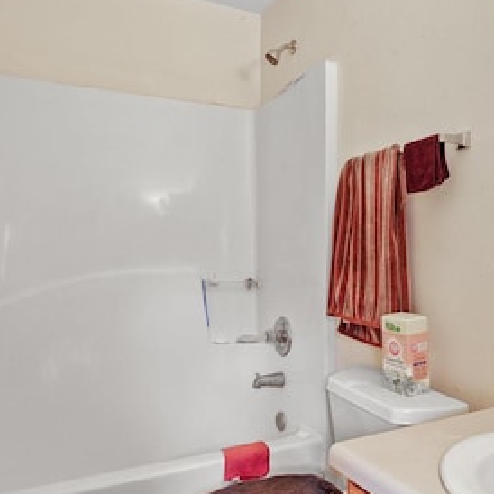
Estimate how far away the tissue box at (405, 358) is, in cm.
130.4
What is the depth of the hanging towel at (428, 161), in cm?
133.5
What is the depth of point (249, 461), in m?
1.464
